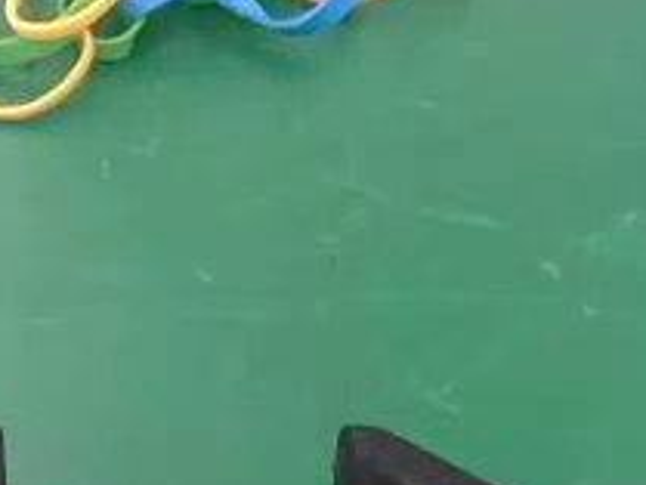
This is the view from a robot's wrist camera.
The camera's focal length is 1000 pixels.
Which is farther away in this picture, point (591, 140) or point (326, 353)?
(A) point (326, 353)
(B) point (591, 140)
B
Tell me how far into the scene point (128, 177) sits, measured from the camera.
(A) 4.7 in
(B) 14.6 in
(C) 25.9 in
(D) 8.3 in
D
Tell me the distance from the viewpoint to point (17, 183).
(A) 3.9 in
(B) 8.1 in
(C) 1.9 in
B
Checking: how far is point (187, 199) from my camera right now?
(A) 11.9 in
(B) 8.2 in
B
